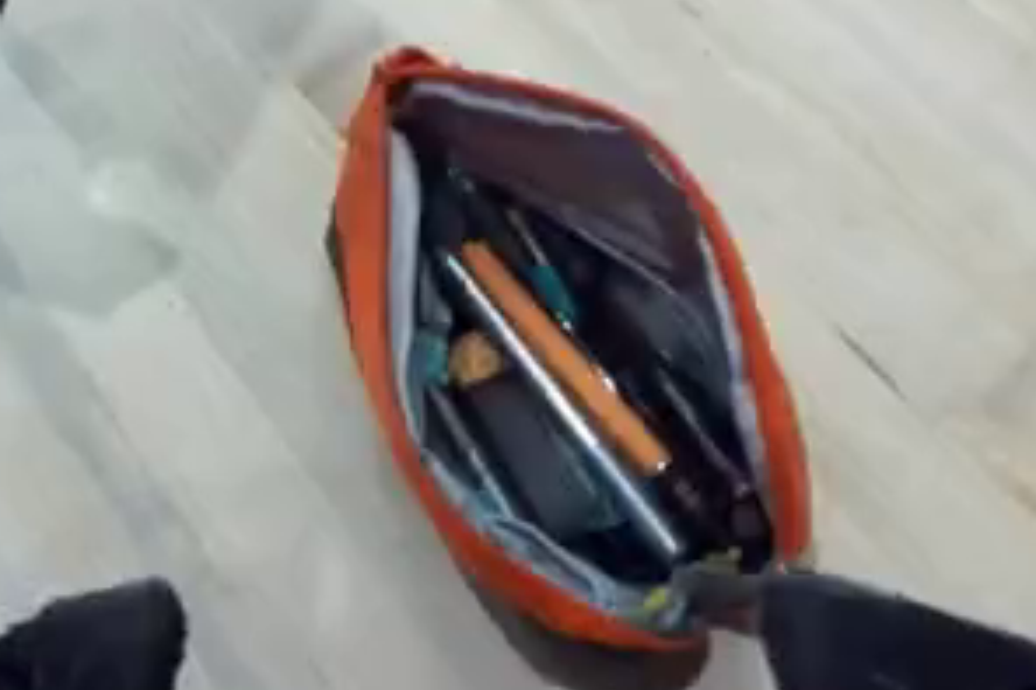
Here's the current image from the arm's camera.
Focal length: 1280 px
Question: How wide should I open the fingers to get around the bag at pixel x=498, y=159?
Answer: My estimate is 11.0 cm.

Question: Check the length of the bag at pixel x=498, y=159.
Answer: I'd put the bag at pixel x=498, y=159 at 19.1 cm.

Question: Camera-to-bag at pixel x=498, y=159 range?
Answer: The depth is 42.3 cm.

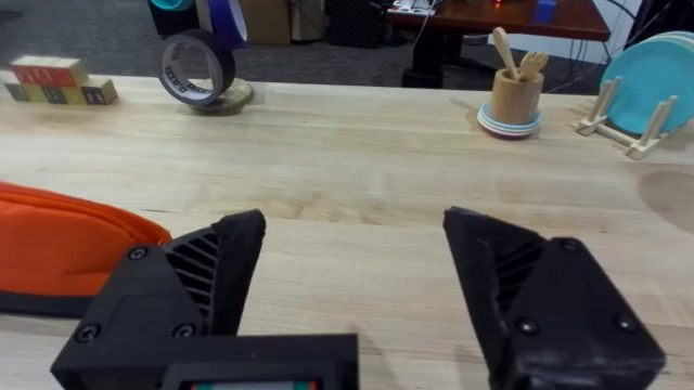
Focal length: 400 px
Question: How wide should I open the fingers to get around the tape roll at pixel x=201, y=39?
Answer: My estimate is 9.6 cm.

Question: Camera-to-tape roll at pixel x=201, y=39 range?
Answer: The depth is 50.5 cm.

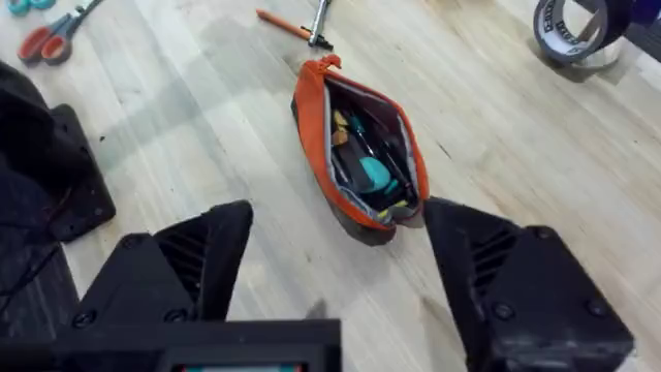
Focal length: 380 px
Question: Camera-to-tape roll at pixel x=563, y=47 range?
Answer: The depth is 48.9 cm.

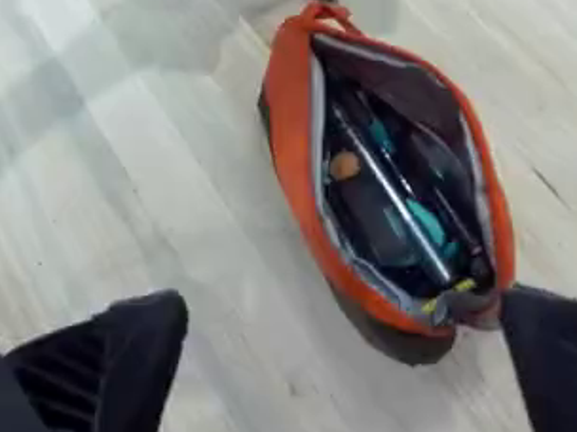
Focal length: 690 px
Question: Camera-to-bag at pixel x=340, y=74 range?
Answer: The depth is 44.2 cm.

